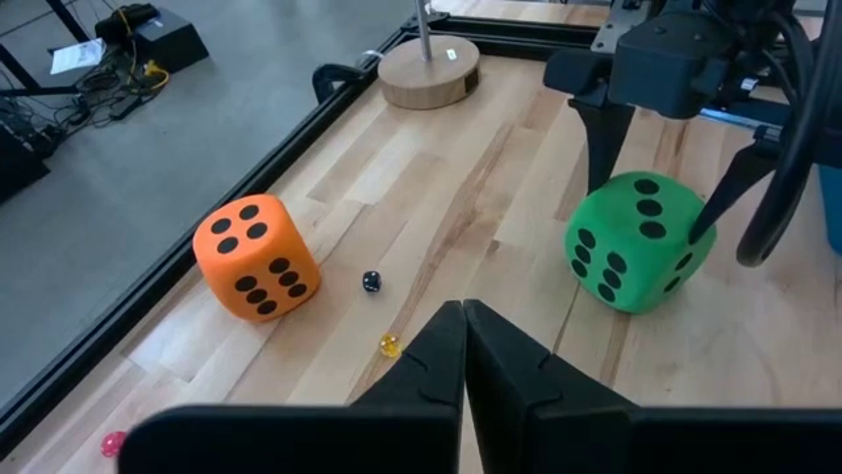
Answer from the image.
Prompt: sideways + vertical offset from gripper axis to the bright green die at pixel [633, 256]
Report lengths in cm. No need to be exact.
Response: 13 cm to the right, 5 cm down

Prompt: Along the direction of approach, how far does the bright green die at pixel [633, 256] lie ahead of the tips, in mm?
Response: roughly 171 mm

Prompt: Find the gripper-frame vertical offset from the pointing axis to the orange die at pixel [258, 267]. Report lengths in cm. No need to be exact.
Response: 8 cm down

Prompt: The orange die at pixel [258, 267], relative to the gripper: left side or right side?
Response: left

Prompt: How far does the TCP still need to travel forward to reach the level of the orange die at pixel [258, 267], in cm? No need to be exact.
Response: roughly 21 cm

